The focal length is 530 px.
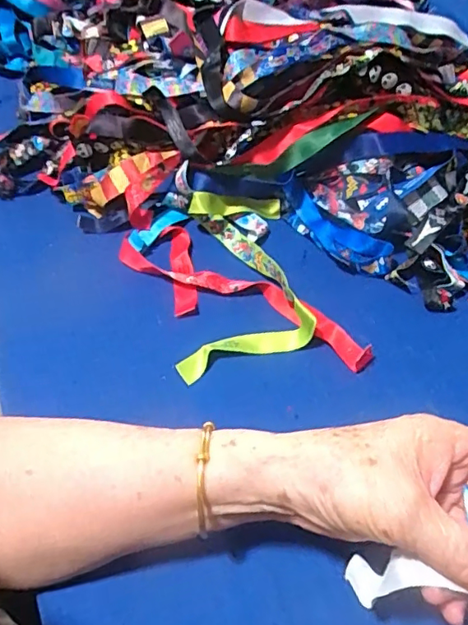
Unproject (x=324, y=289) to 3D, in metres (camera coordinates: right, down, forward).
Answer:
(0.081, -0.021, 0.471)

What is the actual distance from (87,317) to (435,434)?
12.02 inches

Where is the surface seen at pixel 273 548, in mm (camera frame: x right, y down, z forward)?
(26, 154, 349)

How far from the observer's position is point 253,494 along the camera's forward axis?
0.290 meters

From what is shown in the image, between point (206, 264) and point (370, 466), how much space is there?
28.5cm

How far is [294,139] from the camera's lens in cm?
48.0

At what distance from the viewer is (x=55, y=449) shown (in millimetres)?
316

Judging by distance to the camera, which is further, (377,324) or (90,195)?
(90,195)

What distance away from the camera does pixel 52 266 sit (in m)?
0.498

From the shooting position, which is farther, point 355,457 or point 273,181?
point 273,181

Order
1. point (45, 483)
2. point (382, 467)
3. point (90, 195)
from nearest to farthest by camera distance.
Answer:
point (382, 467) → point (45, 483) → point (90, 195)

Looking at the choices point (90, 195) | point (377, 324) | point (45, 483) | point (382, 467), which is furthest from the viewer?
point (90, 195)

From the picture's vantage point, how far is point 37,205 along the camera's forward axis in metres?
0.545

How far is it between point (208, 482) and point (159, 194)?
30.2cm

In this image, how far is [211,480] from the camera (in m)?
0.296

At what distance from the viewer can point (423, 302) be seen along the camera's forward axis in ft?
1.485

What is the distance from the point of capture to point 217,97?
474 mm

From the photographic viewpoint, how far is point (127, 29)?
20.78 inches

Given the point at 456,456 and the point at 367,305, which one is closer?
the point at 456,456

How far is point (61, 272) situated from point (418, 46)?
433mm

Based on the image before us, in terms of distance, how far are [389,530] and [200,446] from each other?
0.366ft

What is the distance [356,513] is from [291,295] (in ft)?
0.661

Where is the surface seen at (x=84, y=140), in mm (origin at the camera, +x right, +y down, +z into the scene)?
(-144, -167, 507)
